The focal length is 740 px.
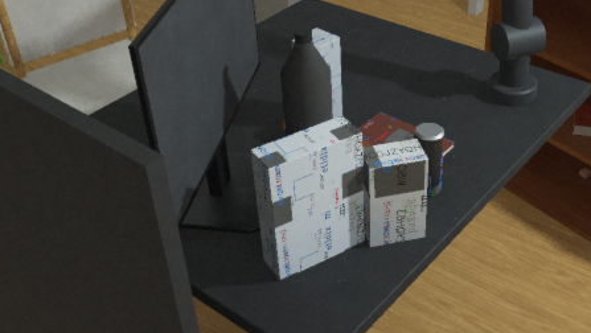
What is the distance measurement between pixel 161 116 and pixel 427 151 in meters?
0.487

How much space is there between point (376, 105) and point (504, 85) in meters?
0.279

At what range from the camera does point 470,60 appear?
1737mm

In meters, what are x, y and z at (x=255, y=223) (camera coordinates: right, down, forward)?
(-0.069, 0.100, 1.309)

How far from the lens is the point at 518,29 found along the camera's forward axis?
1.485 m

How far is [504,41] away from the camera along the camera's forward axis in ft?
4.902

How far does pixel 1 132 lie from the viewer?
0.835 meters

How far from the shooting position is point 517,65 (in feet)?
5.016

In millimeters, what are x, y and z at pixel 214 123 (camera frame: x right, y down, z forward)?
(-136, -73, 1263)

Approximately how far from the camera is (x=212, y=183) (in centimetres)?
135.9

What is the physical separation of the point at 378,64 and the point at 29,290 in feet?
3.212

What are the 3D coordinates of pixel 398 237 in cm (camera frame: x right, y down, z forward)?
(17.5, 12.0, 125.5)

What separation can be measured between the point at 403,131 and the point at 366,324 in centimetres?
48.9

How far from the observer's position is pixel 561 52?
2.093 m

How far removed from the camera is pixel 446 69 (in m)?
1.709

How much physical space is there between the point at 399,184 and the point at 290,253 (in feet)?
0.678

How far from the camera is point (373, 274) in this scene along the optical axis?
1208mm
